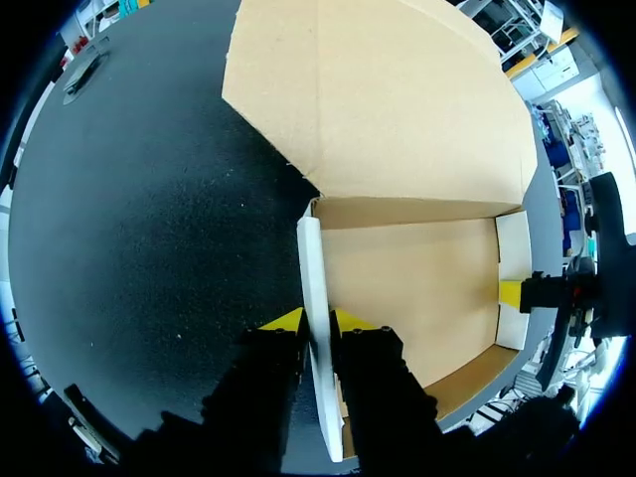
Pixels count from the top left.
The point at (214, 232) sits 10.2 cm from the camera.
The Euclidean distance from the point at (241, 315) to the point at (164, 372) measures 7.5 cm.
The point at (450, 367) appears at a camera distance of 12.4 cm.
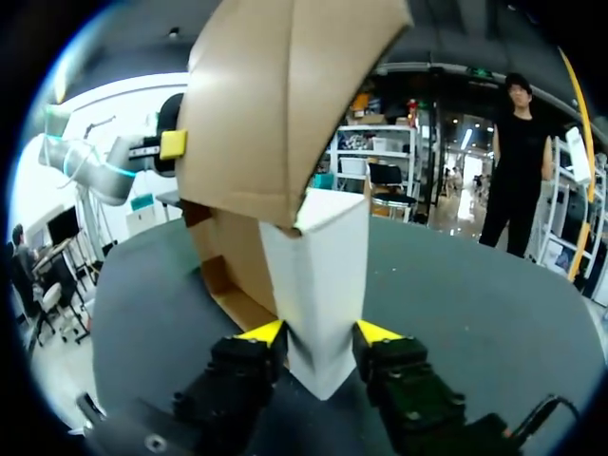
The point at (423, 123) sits 204.0 cm from the camera.
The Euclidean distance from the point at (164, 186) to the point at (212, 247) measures 284.1 cm.
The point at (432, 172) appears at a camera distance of 214.8 cm.
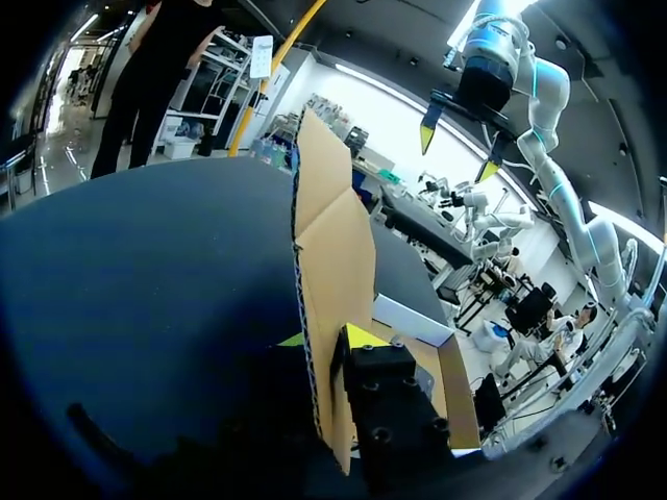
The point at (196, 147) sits 259.5 cm from the camera.
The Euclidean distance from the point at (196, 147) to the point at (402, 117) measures 407.9 cm.
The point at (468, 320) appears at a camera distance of 194.9 cm.
